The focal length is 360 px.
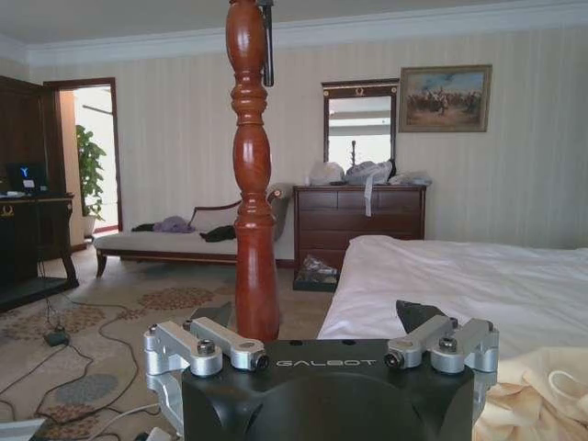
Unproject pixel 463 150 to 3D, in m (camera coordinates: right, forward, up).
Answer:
(1.613, 3.482, 0.721)

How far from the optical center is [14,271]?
2.885 m

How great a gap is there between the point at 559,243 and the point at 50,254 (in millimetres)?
5388

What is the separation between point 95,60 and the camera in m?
4.109

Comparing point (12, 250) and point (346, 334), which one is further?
point (12, 250)

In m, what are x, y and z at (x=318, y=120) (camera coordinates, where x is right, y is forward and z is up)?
(0.226, 3.707, 1.066)

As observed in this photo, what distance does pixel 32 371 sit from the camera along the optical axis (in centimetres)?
173.9

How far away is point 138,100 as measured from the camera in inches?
159.84

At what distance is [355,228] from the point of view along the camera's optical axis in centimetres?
326.2

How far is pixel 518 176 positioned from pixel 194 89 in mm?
3411

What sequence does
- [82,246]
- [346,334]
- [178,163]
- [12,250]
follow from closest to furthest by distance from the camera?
[346,334], [12,250], [178,163], [82,246]

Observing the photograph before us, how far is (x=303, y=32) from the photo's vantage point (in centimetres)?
364.3

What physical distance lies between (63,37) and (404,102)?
12.226ft

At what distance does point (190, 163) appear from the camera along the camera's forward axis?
13.176 ft

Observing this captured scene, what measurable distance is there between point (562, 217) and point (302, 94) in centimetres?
276.7

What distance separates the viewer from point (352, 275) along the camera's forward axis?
111.5cm

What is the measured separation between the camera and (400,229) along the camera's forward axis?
3.191 meters

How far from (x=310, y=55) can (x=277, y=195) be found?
5.254ft

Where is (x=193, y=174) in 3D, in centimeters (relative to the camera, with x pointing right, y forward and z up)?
(-114.3, 402.3, 56.6)

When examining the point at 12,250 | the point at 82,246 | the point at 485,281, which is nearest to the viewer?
the point at 485,281

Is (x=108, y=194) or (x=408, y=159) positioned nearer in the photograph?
(x=408, y=159)

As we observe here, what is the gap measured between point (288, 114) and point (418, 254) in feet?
8.903

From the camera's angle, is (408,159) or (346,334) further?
(408,159)
